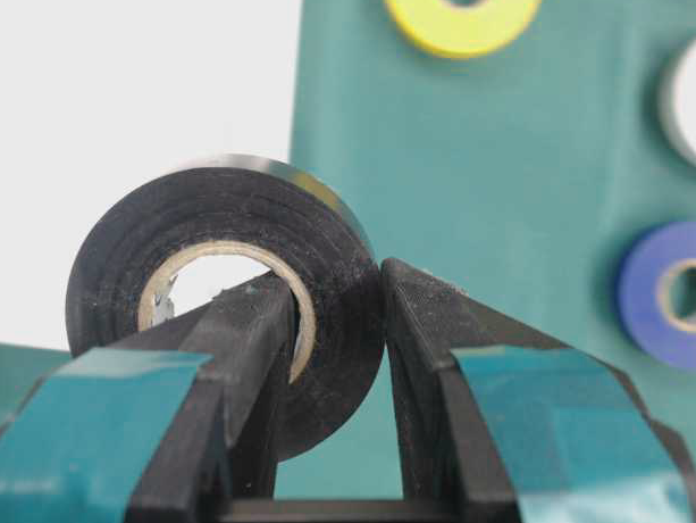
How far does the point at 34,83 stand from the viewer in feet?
1.216

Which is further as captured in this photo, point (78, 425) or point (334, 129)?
point (334, 129)

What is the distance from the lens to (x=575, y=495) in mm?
70

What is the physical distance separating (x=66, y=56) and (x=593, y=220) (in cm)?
28.7

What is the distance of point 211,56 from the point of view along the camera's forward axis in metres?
0.372

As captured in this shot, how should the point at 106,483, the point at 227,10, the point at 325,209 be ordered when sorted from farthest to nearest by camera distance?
1. the point at 227,10
2. the point at 325,209
3. the point at 106,483

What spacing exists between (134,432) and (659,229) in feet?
1.133

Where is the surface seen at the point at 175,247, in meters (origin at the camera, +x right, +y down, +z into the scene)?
(-0.035, -0.003, 0.145)

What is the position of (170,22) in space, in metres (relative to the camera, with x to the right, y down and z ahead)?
(-0.092, -0.124, 0.370)

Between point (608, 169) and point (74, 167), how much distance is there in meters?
0.280

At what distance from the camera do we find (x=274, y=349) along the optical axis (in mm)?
127

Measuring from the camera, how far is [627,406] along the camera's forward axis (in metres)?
0.084

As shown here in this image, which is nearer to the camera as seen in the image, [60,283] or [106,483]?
[106,483]

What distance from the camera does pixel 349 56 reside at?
37.5 cm

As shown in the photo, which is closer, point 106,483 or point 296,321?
point 106,483

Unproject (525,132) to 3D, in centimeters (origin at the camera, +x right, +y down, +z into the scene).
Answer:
(9.3, -6.8, 38.0)

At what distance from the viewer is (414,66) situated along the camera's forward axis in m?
0.376

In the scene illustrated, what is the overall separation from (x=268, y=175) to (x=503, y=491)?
0.281 ft

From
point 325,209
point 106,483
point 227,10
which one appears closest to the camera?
point 106,483

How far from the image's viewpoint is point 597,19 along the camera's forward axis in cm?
37.5

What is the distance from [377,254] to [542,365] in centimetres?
29.1

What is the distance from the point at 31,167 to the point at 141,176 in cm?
5.8

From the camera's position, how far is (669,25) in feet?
1.233
